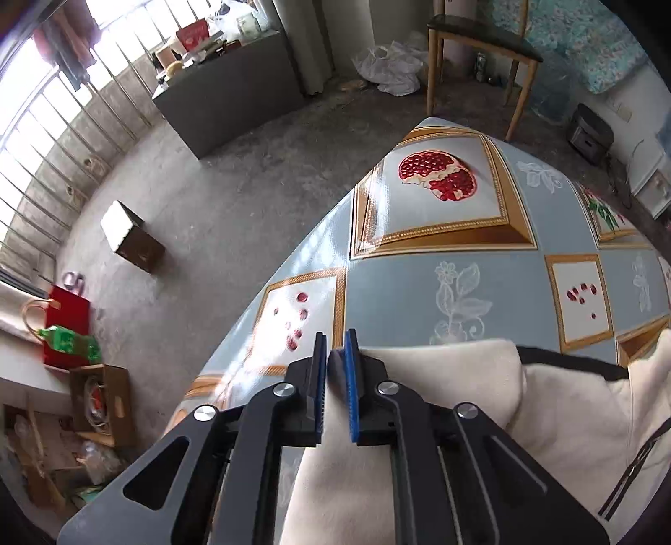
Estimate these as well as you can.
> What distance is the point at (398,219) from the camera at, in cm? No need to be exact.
roughly 17 cm
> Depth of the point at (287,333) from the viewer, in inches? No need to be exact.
roughly 6 in
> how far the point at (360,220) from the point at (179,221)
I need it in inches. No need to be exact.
roughly 37 in
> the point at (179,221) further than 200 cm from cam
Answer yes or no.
no
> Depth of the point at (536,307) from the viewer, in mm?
roughly 130 mm
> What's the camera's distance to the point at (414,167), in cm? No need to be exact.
roughly 19 cm
